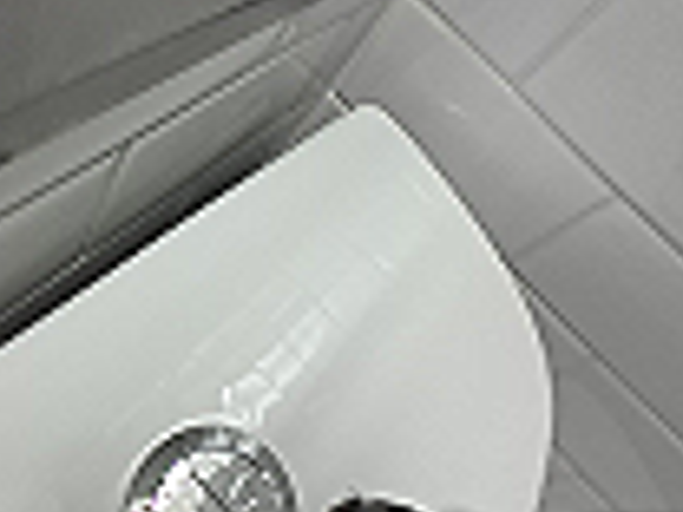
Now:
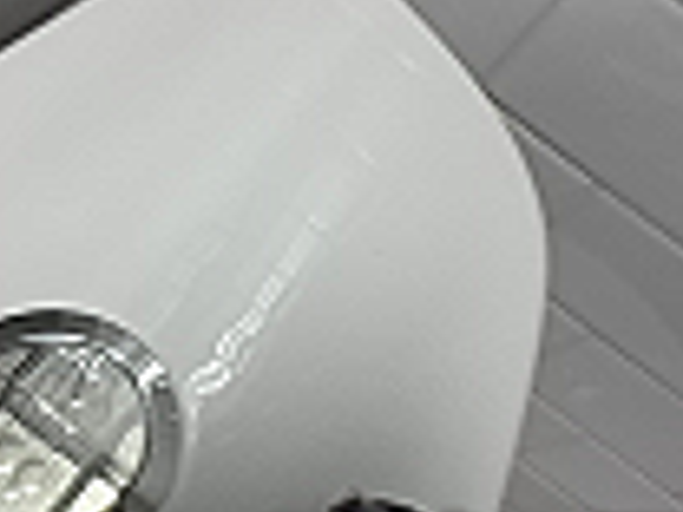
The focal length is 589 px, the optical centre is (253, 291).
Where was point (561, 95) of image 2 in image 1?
[573, 285]
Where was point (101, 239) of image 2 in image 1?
[246, 379]
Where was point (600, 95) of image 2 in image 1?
[604, 292]
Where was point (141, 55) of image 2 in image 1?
[278, 238]
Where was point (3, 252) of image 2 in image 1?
[184, 382]
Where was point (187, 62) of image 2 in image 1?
[308, 245]
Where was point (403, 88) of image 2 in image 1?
[457, 277]
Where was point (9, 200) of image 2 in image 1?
[189, 343]
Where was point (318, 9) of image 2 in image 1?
[401, 208]
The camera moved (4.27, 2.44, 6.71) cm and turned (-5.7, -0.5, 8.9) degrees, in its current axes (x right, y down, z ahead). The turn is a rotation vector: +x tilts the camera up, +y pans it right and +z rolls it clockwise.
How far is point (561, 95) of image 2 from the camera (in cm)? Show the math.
Match in image 1: (573, 285)
Lens distortion: small
Without the rotation = (573, 285) rotated by (5.7, 0.5, -8.9) degrees = (574, 175)
Disparity in y = 175 - 95 = 80 px
Pixels from centre = 175 - 291 = -116 px
Depth = (focal length * move down - pixels from centre * move ahead) / disparity = (589 * 2.44 - (-116) * 6.71) / 80 = (1437.16 - (-778.36)) / 80 = 2215.52 / 80 = 27.7 cm
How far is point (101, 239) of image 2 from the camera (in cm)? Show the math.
Match in image 1: (246, 379)
Lens distortion: small
Without the rotation = (246, 379) rotated by (5.7, 0.5, -8.9) degrees = (260, 320)
Disparity in x = 260 - 101 = 159 px
Pixels from centre = 260 - 253 = 7 px
Depth = (focal length * move right - pixels from centre * move ahead) / disparity = (589 * 4.27 - 7 * 6.71) / 159 = (2515.03 - 46.97) / 159 = 2468.06 / 159 = 15.5 cm
